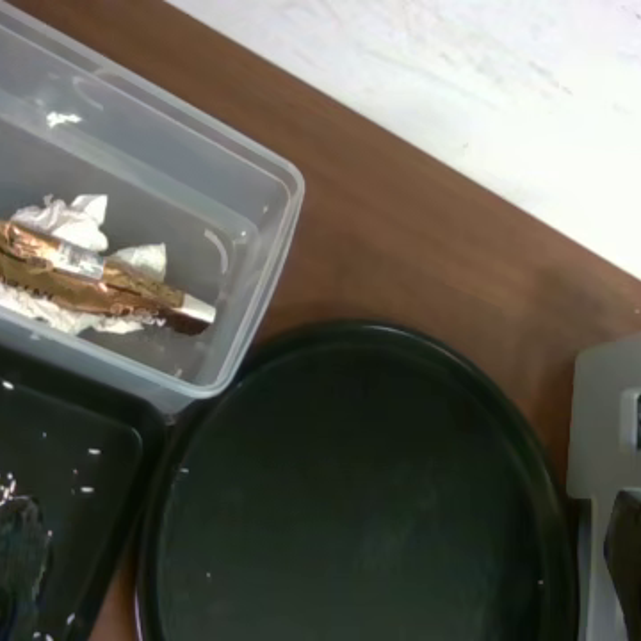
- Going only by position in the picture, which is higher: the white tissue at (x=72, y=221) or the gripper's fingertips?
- The white tissue at (x=72, y=221).
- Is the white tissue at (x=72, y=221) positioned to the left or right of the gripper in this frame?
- Left.
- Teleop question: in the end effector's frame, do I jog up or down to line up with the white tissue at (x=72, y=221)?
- Down.
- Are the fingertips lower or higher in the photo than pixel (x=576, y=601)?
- Higher.
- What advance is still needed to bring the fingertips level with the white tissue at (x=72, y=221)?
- Roughly 30.2 cm.
